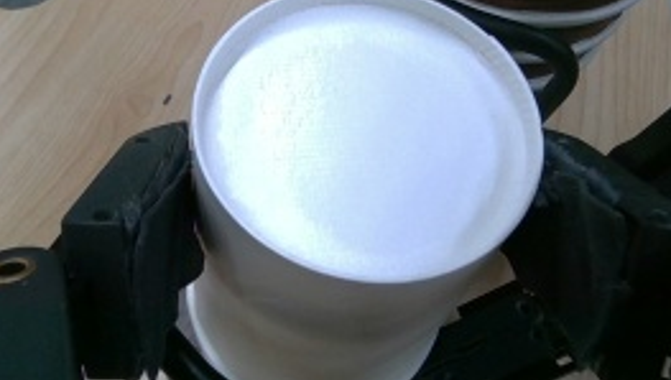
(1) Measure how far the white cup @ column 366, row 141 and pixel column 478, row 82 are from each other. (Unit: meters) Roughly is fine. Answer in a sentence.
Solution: The Euclidean distance from the white cup @ column 366, row 141 to pixel column 478, row 82 measures 0.02 m.
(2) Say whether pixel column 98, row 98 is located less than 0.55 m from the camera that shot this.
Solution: yes
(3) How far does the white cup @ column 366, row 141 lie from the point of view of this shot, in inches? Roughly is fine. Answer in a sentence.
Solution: Looking through the camera, the white cup @ column 366, row 141 is about 3 in away.
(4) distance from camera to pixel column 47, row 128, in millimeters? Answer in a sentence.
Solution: Relative to the camera, pixel column 47, row 128 sits at a depth of 249 mm.
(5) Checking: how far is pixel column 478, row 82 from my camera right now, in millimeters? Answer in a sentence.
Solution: From the lens, pixel column 478, row 82 is about 95 mm away.
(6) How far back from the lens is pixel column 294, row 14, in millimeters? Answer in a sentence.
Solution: Pixel column 294, row 14 sits 96 mm from the camera.
